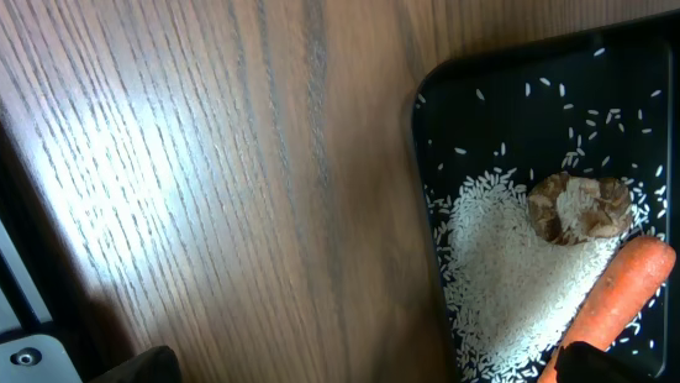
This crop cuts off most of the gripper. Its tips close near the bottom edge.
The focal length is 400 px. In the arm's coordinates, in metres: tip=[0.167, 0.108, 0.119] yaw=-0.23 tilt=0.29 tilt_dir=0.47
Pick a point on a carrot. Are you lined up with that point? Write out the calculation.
Carrot: at (633, 277)
Going straight down, the gripper lands at: (313, 221)
Gap right in the image ≈ 0.188 m
Gap up in the image ≈ -0.036 m
Image right, in the arm's axes = (cos(yaw), sin(yaw)) = (cos(-0.23), sin(-0.23)) = (0.974, -0.228)
Image up, in the arm's axes = (-sin(yaw), cos(yaw)) = (0.228, 0.974)
Move = gap right × image right + gap up × image up = 0.188 × (0.974, -0.228) + (-0.036) × (0.228, 0.974) = (0.175, -0.078) m
Target = tip + move = (0.167, 0.108) + (0.175, -0.078) = (0.342, 0.030) m
Distance to move = √(0.175² + (-0.078)²) = 0.192 m
Lined up (within 0.02 m)? 0.192 ≥ 0.02, so no
